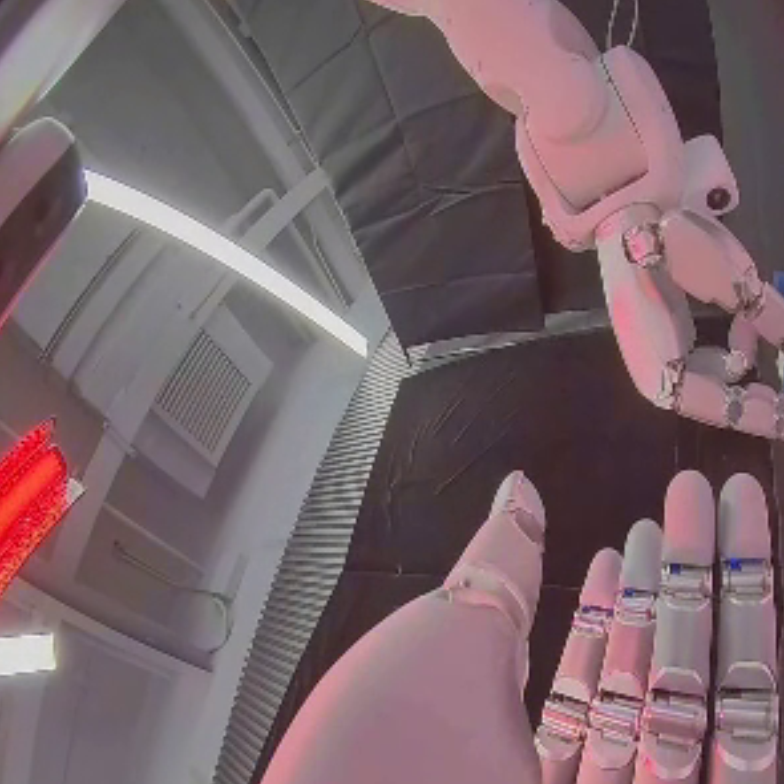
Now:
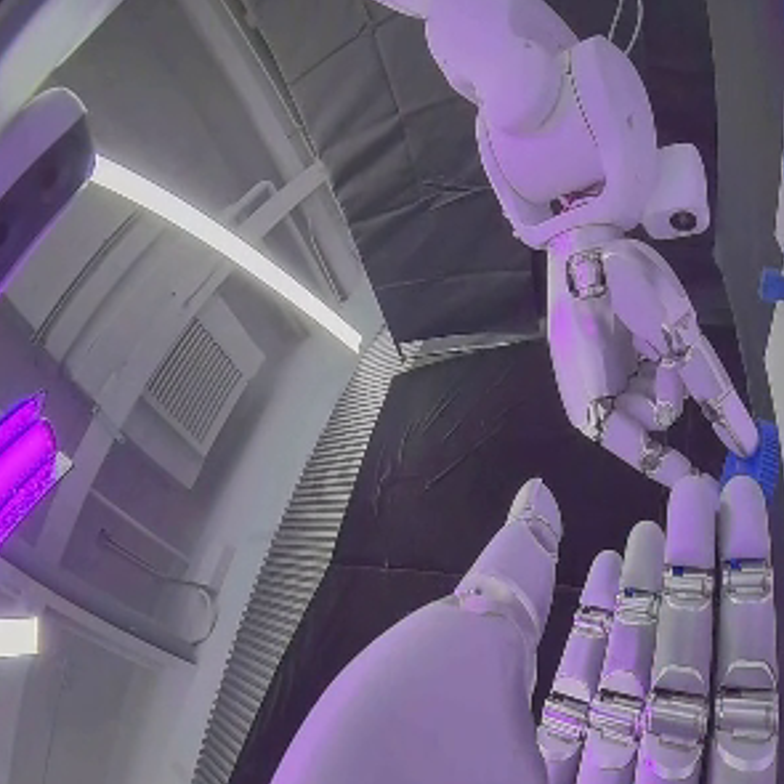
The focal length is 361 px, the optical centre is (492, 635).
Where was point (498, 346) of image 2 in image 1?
[505, 347]
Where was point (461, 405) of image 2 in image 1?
[470, 407]
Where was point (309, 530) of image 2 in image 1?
[322, 536]
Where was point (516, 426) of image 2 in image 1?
[526, 428]
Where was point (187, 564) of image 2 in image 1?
[201, 573]
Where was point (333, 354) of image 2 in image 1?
[340, 360]
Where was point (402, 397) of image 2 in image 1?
[411, 400]
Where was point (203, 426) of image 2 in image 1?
[213, 436]
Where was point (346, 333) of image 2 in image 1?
[353, 338]
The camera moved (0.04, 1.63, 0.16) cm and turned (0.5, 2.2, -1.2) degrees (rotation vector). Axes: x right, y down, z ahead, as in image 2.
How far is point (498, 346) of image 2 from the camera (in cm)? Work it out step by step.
Match in image 1: (505, 347)
Lens distortion: too large to triangulate
Depth ≈ 113.5 cm
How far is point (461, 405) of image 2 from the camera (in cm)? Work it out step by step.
Match in image 1: (470, 407)
Lens distortion: too large to triangulate
Depth ≈ 111.2 cm
